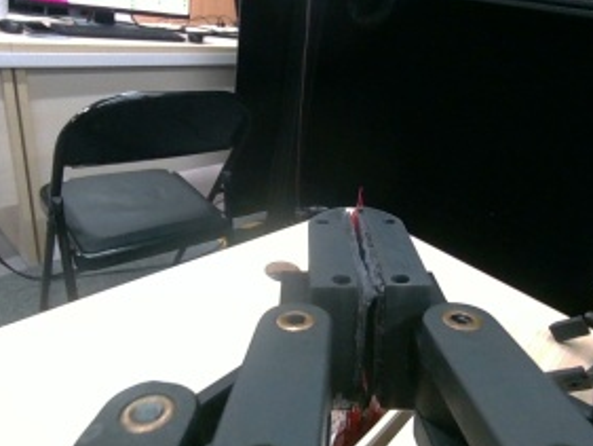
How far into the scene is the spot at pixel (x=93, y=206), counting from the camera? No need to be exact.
116 cm

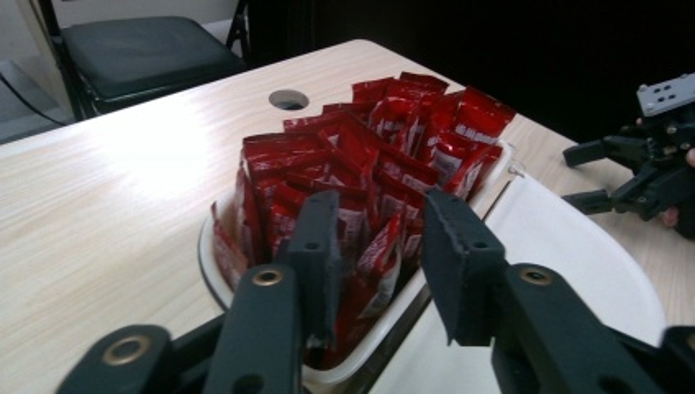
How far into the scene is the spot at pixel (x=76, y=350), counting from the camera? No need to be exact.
21 cm

